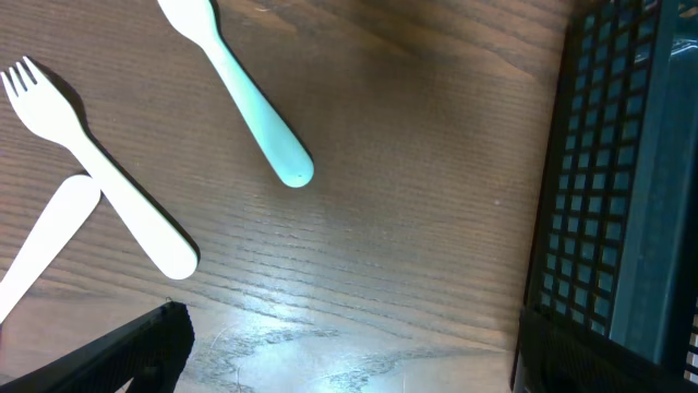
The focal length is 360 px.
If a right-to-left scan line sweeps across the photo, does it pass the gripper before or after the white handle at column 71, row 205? Before.
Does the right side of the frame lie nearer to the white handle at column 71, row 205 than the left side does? No.
